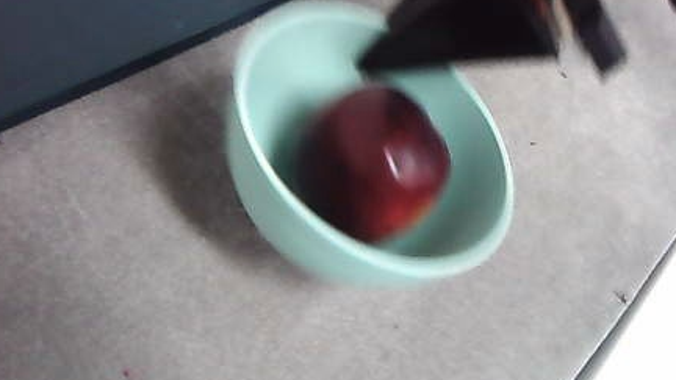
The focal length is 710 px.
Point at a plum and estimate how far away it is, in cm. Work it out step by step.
Position in the image: (379, 163)
Edge pixels: (319, 112), (423, 216)
Size in pixels = √((423 - 319)² + (216 - 112)²) = 147 px
Actual size ≈ 6.3 cm
Distance = focal length × actual size / size in pixels = 710 × 6.3 / 147 = 30.4 cm
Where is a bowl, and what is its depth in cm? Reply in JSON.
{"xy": [373, 258], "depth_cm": 27.0}
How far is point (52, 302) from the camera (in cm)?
27.5
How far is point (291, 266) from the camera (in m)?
0.327
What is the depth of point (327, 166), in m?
0.294
